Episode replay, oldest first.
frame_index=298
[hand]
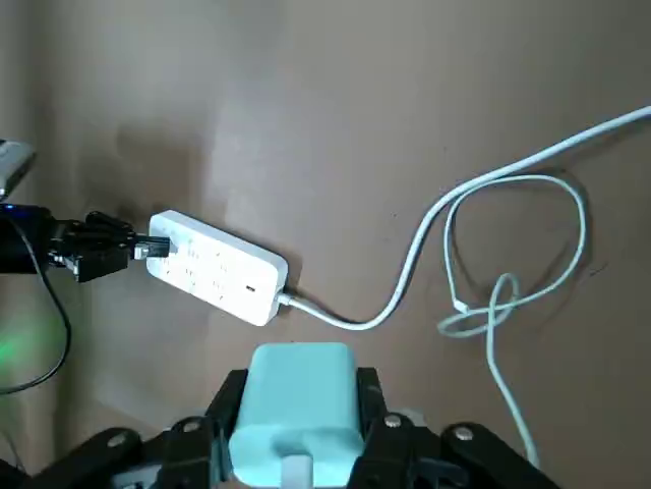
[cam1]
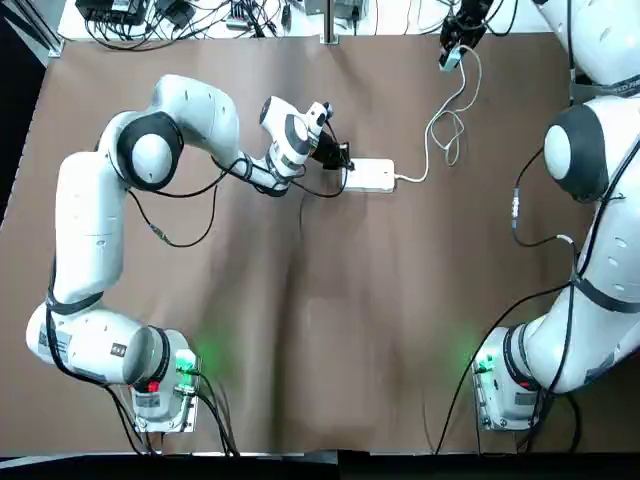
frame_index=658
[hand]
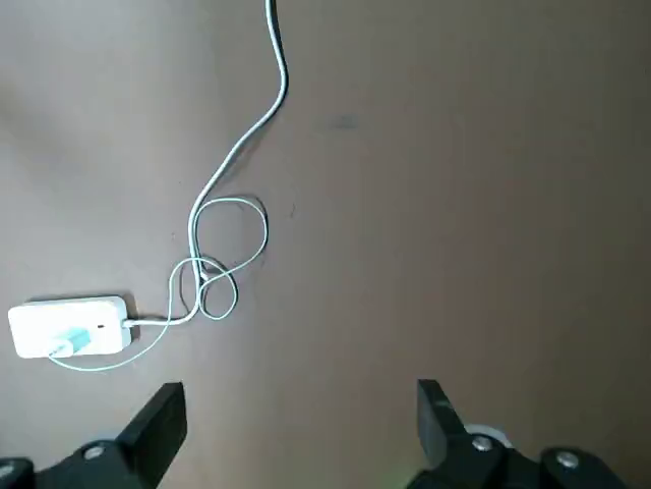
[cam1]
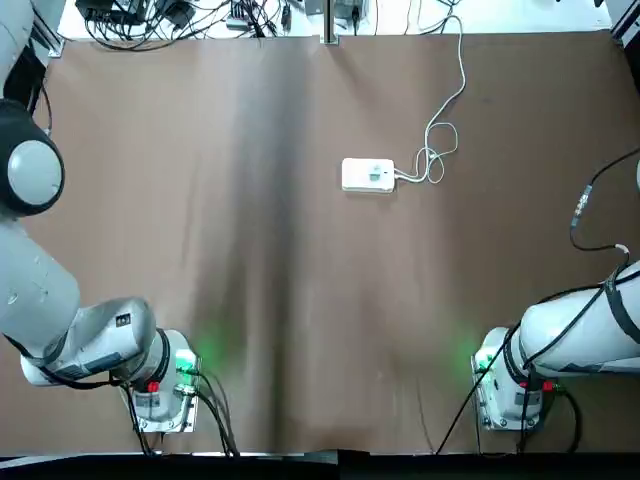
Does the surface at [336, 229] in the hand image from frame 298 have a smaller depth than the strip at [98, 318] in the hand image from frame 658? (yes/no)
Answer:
Yes.
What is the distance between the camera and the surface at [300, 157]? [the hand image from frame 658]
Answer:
Around 23 in.
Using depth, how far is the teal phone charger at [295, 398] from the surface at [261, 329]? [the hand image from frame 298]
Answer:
Around 16 in.
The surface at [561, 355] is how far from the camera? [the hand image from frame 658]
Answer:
Around 25 in.
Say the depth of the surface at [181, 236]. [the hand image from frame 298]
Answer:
Around 19 in.
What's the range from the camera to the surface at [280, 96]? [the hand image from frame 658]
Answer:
Around 23 in.
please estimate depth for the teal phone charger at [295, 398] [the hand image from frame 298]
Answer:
Around 5 in.
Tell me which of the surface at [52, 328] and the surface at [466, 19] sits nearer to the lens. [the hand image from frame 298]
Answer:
The surface at [466, 19].
